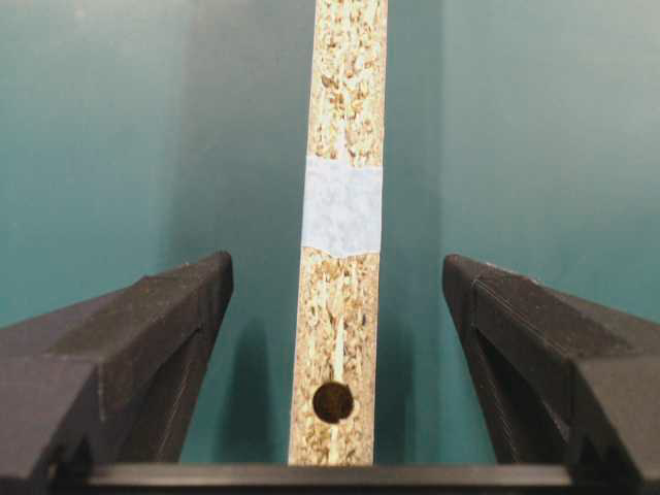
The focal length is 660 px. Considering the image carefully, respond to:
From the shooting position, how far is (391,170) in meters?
0.16

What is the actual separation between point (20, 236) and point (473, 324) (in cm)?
10.7

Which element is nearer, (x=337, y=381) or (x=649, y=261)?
(x=337, y=381)

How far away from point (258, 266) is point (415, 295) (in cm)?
3.7

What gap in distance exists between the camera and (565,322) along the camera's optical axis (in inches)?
3.83

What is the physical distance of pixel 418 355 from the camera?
0.15m

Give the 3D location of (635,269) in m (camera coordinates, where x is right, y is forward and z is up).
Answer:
(0.075, 0.155, -0.006)

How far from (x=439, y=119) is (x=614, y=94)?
45mm

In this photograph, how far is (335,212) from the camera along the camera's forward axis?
0.11 m

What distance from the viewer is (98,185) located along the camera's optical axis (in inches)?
6.27

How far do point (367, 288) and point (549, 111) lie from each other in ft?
0.27

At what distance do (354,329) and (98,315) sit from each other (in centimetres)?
4.0

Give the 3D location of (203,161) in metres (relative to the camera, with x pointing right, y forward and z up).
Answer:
(-0.028, 0.161, 0.020)

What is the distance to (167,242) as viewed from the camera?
15.6cm

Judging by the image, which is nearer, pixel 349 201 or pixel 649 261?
pixel 349 201

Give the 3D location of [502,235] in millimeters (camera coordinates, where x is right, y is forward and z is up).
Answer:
(44, 157, 2)

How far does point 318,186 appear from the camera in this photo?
0.11 m

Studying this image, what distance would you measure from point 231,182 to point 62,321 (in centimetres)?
7.1

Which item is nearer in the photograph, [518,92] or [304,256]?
[304,256]

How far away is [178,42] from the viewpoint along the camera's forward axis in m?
0.17

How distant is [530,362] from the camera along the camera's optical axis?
98 mm
